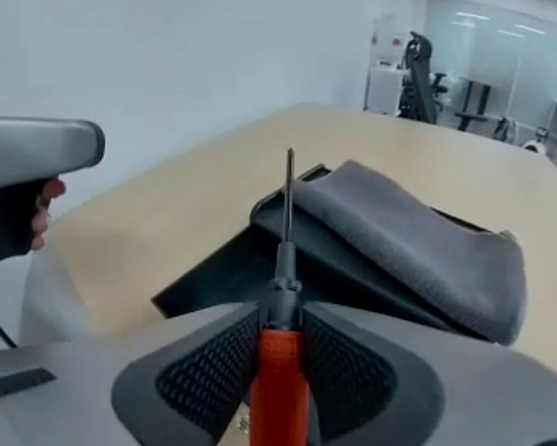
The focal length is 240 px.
Let me know the depth of the screwdriver at x=277, y=384. Report lengths in centimetres. Format: JSON
Answer: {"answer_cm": 10.2}
Calculate the distance from the surface at x=206, y=24 to the screwdriver at x=277, y=384. Report lengths in centimetres. Format: JSON
Answer: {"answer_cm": 74.9}
Tell me the distance between the surface at x=320, y=18 and the surface at x=486, y=160. Report lengths in centimetres. Format: JSON
Answer: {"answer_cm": 96.4}
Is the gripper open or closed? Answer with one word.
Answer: Closed
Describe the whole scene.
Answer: A gripper holds a screwdriver with an orange-red handle upright above a light wood-coloured table. On the table is a black tray with a grey cloth draped over it, and part of another grey device with someone's fingers shows at the left. In the background there are office chairs and a glass partition.
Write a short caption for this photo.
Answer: Gripper holding a screwdriver over a table
distance from the surface at x=104, y=303 to the surface at x=186, y=193, in centimetres? Format: JSON
Answer: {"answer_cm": 24.9}
